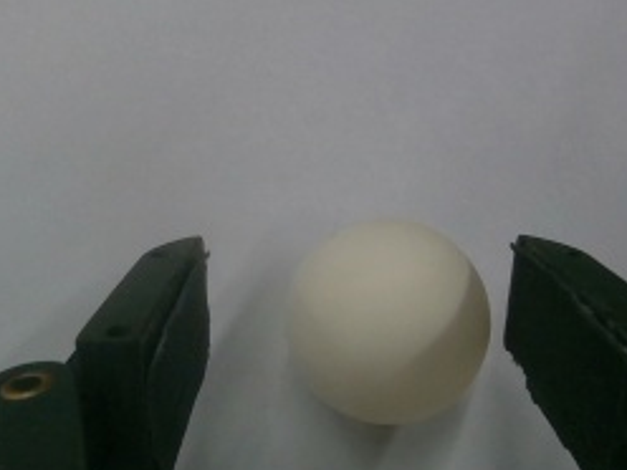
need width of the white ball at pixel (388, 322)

1.3 inches.

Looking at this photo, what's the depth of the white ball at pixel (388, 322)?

3.2 inches.

